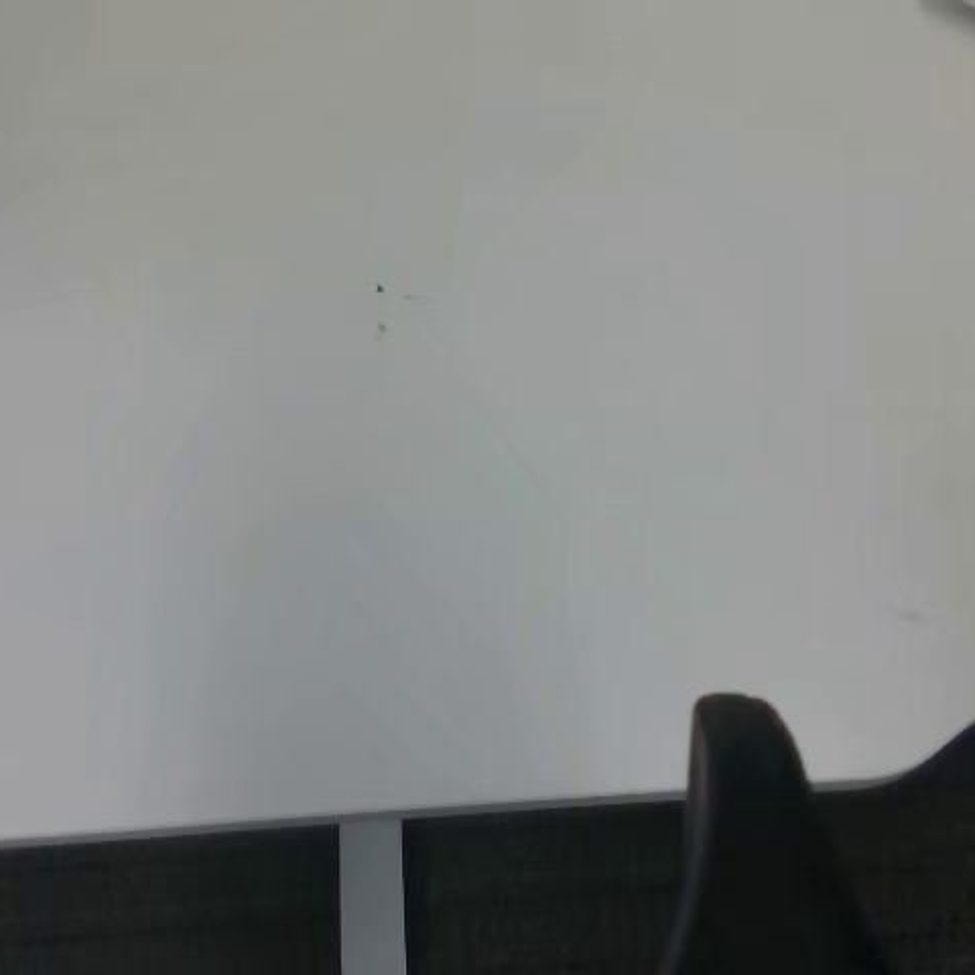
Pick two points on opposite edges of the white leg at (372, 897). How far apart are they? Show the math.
Real span: about 6.1 cm
Edges: (340, 897), (403, 897)
Apparent span = 403 - 340 = 63 px
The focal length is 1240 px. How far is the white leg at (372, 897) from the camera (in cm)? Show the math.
Depth = focal length * real span / apparent span = 1240 * 6.1 / 63 = 120.1 cm
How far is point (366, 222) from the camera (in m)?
0.59
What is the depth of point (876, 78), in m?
0.61
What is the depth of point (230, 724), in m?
0.49
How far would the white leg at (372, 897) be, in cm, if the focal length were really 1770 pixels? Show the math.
Depth = focal length * real span / apparent span = 1770 * 6.1 / 63 = 171.4 cm
